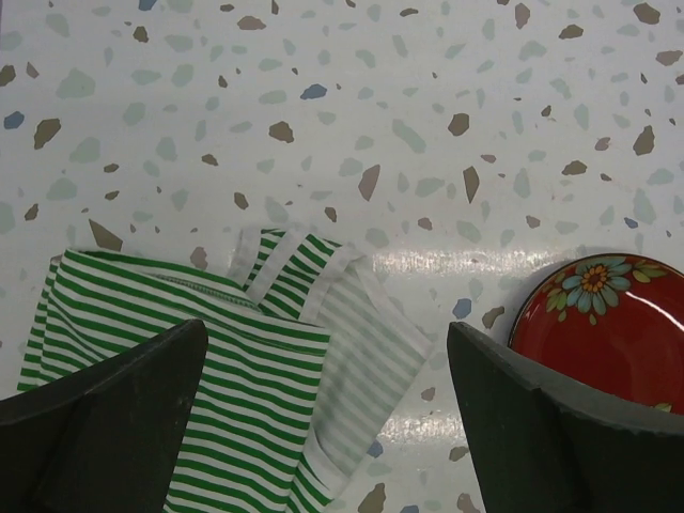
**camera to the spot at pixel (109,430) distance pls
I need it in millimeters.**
87 millimeters

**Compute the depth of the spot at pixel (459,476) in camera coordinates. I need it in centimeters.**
28.4 centimeters

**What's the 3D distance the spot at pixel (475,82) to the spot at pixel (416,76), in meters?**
0.045 meters

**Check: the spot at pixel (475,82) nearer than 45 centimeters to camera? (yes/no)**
yes

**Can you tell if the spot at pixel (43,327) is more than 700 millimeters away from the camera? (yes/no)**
no

